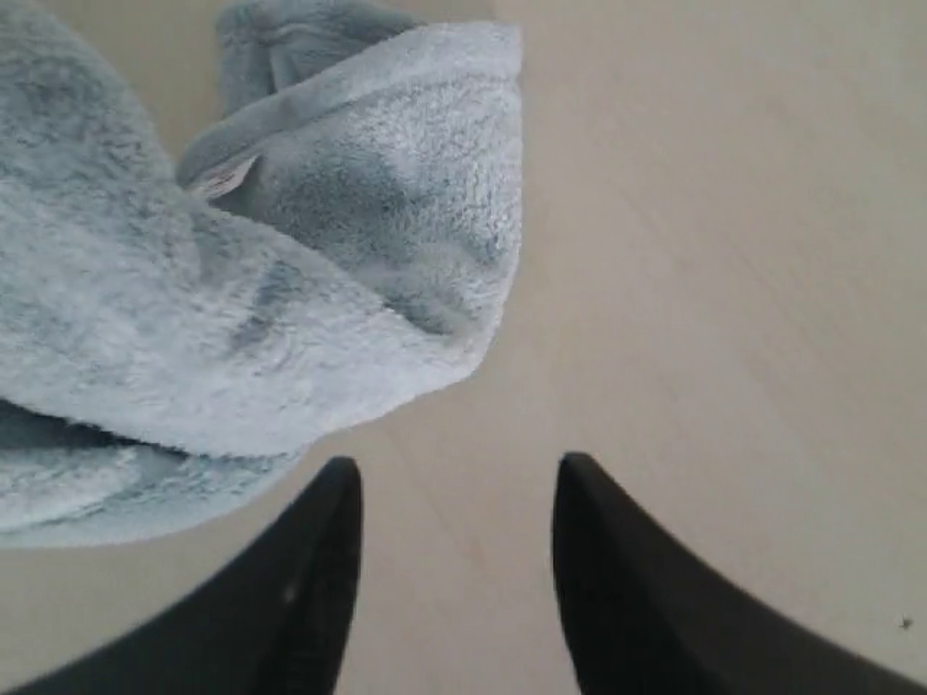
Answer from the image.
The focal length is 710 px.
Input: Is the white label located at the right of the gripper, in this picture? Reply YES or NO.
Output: NO.
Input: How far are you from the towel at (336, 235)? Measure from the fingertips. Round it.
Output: Approx. 11 cm.
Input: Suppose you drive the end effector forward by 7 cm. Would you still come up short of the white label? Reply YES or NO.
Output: YES.
